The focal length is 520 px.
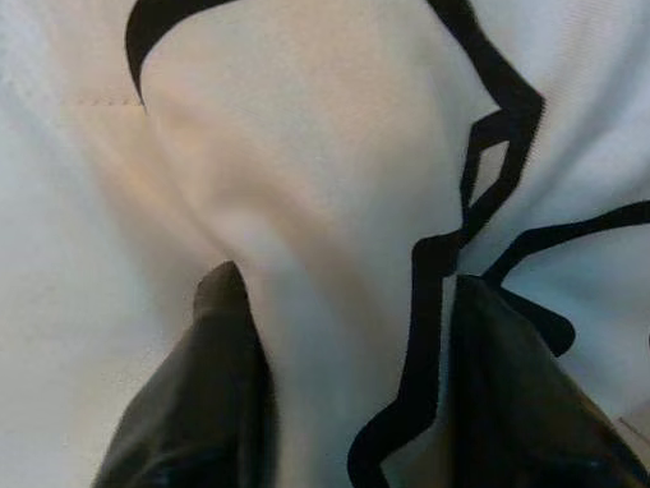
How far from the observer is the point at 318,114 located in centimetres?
6.7

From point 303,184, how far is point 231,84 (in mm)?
16

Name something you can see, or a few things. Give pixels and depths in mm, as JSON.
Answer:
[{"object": "blanket", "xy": [331, 199], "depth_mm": 67}]

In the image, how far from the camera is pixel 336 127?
0.067m

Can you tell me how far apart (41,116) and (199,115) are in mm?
38

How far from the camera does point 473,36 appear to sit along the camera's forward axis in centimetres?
7.7

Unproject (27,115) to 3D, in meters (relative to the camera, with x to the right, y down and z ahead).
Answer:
(-0.051, -0.022, 0.088)

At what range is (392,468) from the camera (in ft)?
0.250

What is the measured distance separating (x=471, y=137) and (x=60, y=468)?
8.7 cm

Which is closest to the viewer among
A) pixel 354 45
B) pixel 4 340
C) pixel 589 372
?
pixel 354 45

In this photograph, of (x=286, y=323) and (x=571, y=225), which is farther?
(x=571, y=225)

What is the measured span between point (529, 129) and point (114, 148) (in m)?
0.068

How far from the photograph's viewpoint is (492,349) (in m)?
0.069

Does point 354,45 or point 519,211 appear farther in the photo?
point 519,211

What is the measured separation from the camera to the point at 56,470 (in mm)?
87

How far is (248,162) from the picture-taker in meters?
0.067

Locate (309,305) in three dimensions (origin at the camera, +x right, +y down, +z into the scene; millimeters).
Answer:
(-2, 8, 70)

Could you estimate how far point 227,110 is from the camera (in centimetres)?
6.7
